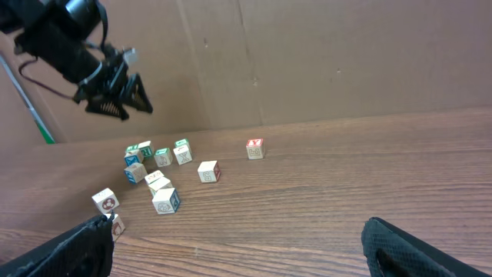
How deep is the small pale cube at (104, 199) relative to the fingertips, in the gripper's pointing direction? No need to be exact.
0.27 meters
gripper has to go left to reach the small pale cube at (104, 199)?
yes
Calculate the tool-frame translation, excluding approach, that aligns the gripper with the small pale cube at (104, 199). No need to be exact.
left: 0.24 meters and down: 0.21 meters
